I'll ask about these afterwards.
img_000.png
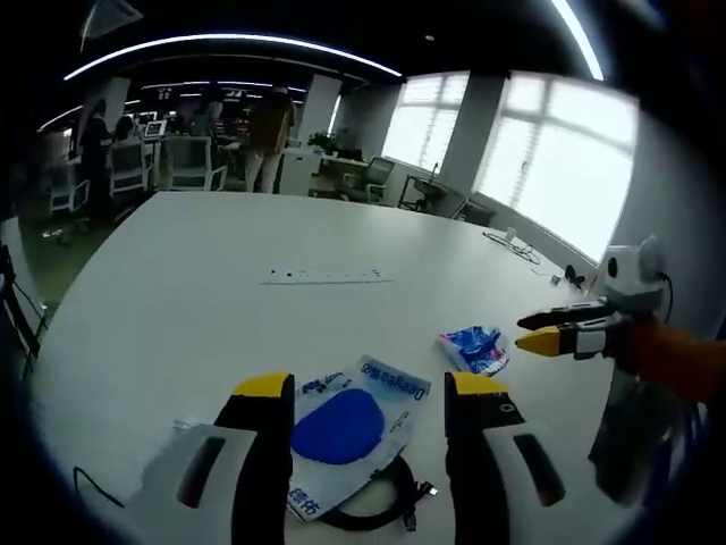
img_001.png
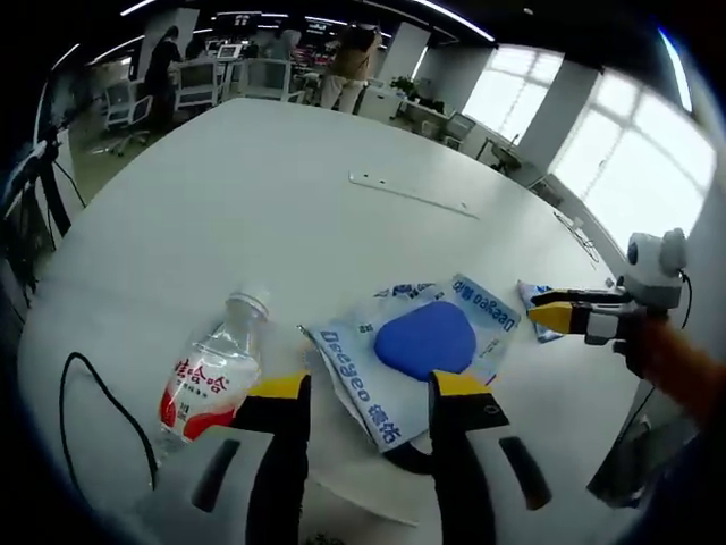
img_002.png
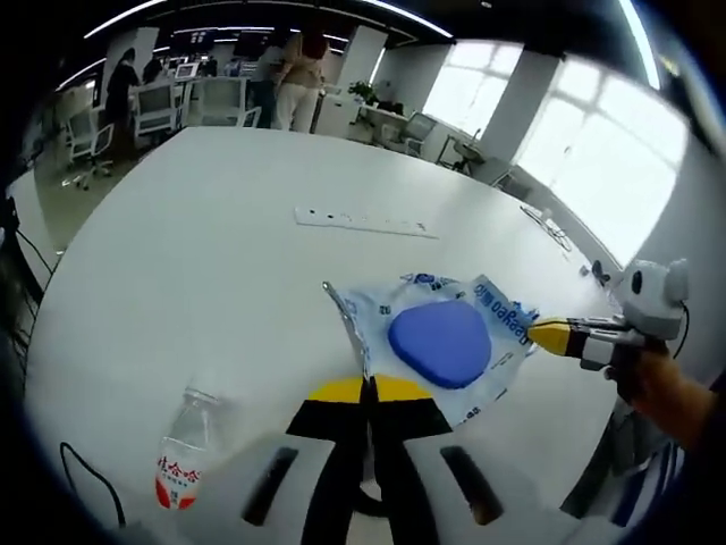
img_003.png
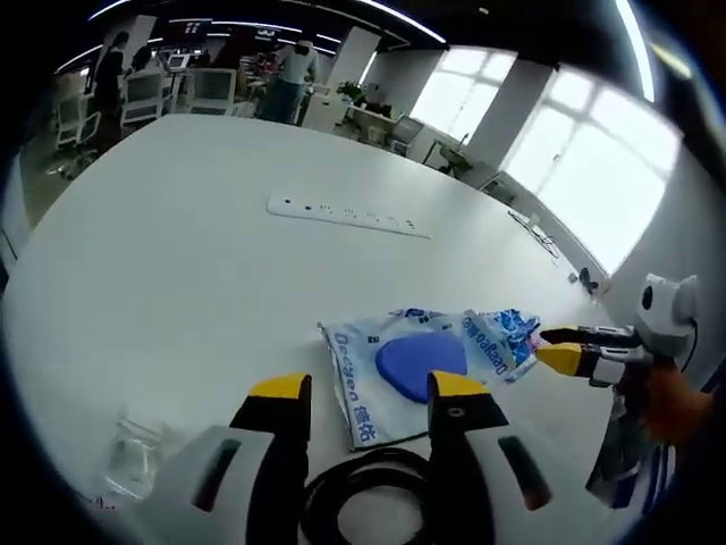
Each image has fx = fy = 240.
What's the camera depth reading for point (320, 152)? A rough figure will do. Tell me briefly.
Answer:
Depth: 23 in.
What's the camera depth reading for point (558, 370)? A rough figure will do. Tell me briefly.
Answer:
6 in, roughly.
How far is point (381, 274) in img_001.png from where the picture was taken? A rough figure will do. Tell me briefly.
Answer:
About 10 in.
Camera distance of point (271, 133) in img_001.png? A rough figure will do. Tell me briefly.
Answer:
Close to 18 in.
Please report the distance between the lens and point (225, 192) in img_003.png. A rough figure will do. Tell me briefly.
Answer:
About 12 in.
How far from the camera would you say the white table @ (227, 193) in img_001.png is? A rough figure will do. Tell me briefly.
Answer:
I'd say 11 in.
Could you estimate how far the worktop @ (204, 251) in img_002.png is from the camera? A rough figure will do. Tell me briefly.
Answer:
10 in from the camera.
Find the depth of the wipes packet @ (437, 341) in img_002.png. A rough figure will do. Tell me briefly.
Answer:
It's about 6 in away.
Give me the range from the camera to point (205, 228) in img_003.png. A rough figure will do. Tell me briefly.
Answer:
About 9 in from the camera.
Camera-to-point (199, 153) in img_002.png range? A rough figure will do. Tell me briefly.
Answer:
The camera is 18 in from point (199, 153) in img_002.png.
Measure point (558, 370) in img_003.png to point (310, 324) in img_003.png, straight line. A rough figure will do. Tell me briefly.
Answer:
The distance is about 9 in.
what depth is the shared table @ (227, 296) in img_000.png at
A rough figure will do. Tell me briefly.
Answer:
Maybe 14 in.
